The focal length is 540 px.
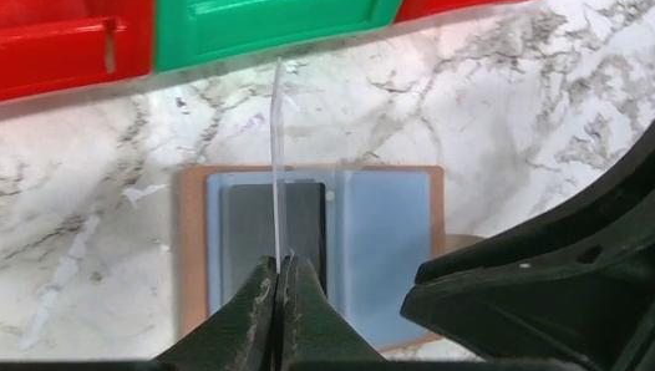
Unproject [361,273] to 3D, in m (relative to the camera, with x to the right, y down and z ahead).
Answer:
(0.018, 0.047, 0.286)

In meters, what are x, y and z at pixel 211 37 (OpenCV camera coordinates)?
(-0.045, -0.057, 0.208)

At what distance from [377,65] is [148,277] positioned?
16.6 centimetres

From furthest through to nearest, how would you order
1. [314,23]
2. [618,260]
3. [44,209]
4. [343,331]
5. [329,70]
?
[329,70] > [314,23] > [44,209] > [618,260] > [343,331]

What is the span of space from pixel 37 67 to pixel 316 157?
0.459 ft

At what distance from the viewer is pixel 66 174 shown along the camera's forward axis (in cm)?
21.8

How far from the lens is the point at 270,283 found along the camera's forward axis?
4.66 inches

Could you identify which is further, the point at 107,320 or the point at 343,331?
the point at 107,320

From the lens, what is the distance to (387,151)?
307 millimetres

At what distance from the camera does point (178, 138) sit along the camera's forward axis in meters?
0.242

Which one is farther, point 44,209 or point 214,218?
point 214,218

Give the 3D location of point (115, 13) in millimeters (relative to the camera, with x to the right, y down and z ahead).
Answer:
(-74, -60, 186)

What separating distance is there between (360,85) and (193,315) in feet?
0.487

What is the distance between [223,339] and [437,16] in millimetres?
283

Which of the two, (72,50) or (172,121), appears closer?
(72,50)

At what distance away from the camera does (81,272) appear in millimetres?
221

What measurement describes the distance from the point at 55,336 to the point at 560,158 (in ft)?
1.110

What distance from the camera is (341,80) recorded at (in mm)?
290

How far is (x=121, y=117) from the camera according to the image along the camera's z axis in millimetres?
230

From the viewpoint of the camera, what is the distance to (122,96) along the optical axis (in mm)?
229

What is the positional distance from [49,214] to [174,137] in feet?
0.203

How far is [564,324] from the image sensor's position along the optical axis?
20.3 cm

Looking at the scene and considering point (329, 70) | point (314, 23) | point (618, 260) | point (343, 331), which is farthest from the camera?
point (329, 70)
